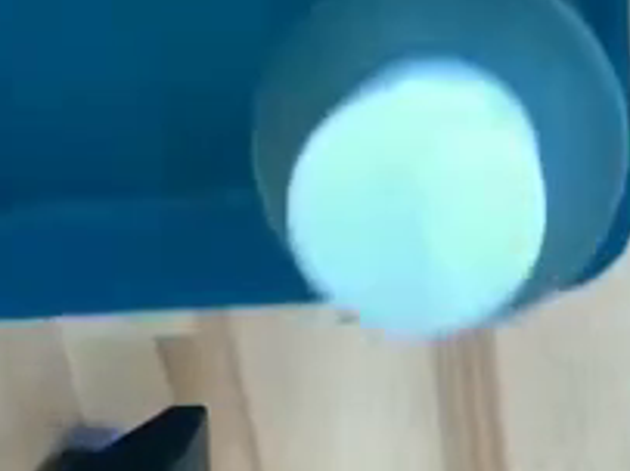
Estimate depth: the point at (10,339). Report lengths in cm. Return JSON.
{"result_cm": 31.6}
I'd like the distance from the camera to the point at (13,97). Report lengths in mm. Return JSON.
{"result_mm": 290}
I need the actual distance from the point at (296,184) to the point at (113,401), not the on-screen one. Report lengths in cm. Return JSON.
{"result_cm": 22.5}
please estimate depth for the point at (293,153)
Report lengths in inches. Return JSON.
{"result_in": 4.3}
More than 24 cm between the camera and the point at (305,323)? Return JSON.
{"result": true}
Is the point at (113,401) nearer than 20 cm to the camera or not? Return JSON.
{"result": false}
